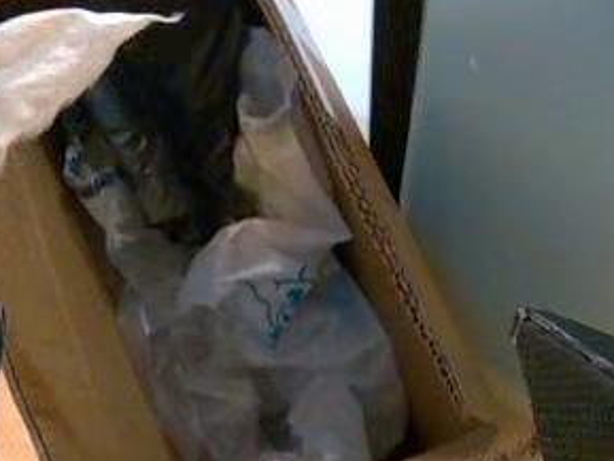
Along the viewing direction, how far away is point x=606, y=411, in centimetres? ~9.4 cm
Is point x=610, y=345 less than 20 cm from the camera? yep
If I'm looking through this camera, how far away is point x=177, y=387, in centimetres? ~54.6 cm
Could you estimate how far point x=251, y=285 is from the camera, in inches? ~21.5 in
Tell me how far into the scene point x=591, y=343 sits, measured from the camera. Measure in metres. ~0.101 m
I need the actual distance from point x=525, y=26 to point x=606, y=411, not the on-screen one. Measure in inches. ~9.3 in
